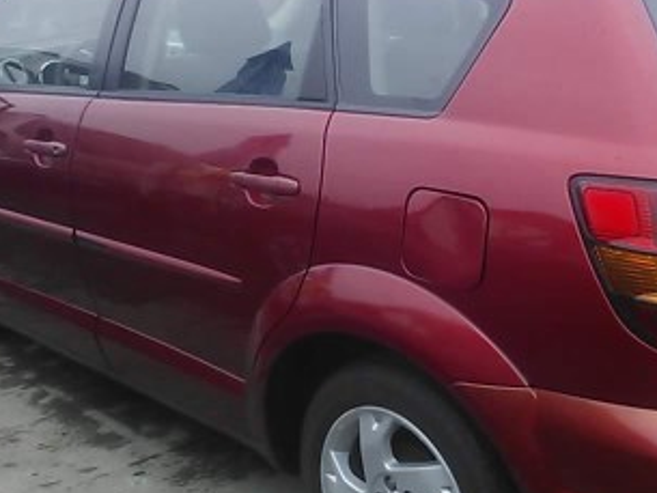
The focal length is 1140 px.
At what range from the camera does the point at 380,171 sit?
240 centimetres

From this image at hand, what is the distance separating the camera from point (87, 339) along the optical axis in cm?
353

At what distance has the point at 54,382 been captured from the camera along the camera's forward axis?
422 centimetres

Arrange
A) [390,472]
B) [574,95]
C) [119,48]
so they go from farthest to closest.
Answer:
[119,48] > [390,472] > [574,95]

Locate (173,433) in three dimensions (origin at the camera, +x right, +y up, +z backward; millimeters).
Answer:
(-497, -607, -3766)

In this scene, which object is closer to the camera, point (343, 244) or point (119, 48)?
point (343, 244)

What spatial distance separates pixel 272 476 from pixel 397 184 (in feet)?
4.65

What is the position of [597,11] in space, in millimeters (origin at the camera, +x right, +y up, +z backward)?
(520, 456, -2188)

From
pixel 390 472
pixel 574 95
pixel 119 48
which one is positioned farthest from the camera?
pixel 119 48

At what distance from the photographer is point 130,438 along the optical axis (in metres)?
3.75

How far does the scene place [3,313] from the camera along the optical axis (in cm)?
397

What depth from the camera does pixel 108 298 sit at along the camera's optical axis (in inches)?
131

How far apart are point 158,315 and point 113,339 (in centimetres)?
30

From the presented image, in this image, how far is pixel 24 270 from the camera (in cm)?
370

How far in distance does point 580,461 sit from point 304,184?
87 cm

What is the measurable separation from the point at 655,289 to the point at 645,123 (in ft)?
1.02

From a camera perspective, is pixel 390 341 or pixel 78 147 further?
pixel 78 147

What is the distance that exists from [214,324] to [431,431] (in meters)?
0.77

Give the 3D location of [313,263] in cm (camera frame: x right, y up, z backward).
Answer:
(-3, -4, -256)

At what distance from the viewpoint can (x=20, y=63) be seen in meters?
3.70

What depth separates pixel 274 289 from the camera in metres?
2.68

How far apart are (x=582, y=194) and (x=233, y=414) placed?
1.29m
